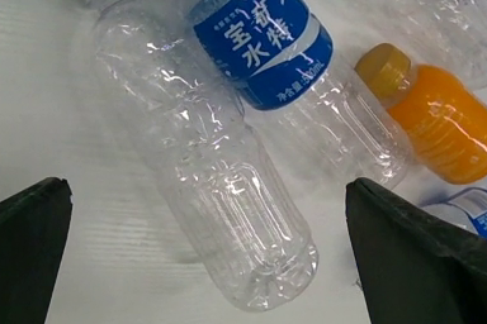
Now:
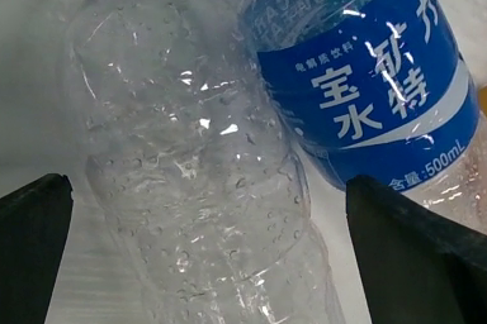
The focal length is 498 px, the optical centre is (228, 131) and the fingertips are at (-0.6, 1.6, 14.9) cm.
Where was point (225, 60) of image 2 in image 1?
[178, 37]
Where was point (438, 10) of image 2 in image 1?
out of view
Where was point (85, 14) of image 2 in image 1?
[99, 26]
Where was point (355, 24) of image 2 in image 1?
[241, 2]
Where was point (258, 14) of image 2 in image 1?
[191, 8]
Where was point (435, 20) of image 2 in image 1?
out of view
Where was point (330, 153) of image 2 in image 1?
[248, 83]
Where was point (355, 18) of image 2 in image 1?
[242, 0]
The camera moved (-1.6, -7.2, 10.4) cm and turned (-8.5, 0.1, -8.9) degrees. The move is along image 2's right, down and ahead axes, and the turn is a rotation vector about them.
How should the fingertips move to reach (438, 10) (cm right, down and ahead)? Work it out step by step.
Match in image 1: out of view, so can't triangulate
Depth by eye ≈ 14.6 cm
Right of the camera = (x − centre x) × depth / focal length = (438 − 228) × 14.6 / 498 = 6.2 cm
Down from the camera = (y − centre y) × depth / focal length = (10 − 131) × 14.6 / 498 = -3.5 cm
From the fingertips = (right, down, depth) − fingertips = (6.2, -3.5, 14.6) − (-0.6, 1.6, 14.9) = (6.8, -5.1, -0.3) cm
Between the fingers? no
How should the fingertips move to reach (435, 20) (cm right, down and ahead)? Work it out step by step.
Match in image 1: out of view, so can't triangulate
Depth by eye ≈ 14.3 cm
Right of the camera = (x − centre x) × depth / focal length = (435 − 228) × 14.3 / 498 = 5.9 cm
Down from the camera = (y − centre y) × depth / focal length = (20 − 131) × 14.3 / 498 = -3.2 cm
From the fingertips = (right, down, depth) − fingertips = (5.9, -3.2, 14.3) − (-0.6, 1.6, 14.9) = (6.5, -4.8, -0.6) cm
Between the fingers? no
